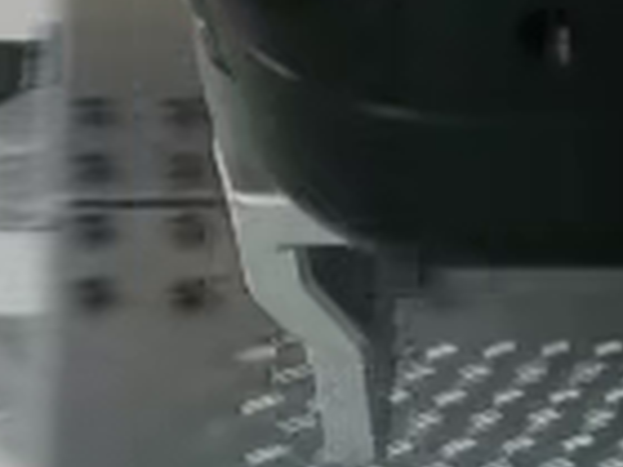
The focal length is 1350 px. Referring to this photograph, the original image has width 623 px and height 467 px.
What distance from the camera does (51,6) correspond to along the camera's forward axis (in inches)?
21.70

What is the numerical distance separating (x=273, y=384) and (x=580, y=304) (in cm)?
11.6

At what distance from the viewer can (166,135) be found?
50.8cm

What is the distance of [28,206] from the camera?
493 millimetres

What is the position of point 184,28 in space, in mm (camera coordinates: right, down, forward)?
(-48, -79, 554)

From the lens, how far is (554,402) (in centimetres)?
43.9

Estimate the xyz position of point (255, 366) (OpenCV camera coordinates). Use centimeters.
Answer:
(-1.8, 4.3, 43.6)

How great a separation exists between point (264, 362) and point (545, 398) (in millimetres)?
92

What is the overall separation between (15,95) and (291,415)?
8.20 inches

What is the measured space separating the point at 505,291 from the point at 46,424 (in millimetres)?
160

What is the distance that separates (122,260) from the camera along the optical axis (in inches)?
18.23

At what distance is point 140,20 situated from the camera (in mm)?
554

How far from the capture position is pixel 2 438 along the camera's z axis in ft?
1.43

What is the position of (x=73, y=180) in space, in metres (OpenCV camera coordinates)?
(-0.080, -0.017, 0.486)

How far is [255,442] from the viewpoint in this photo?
41.5cm

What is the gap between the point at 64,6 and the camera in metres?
0.55
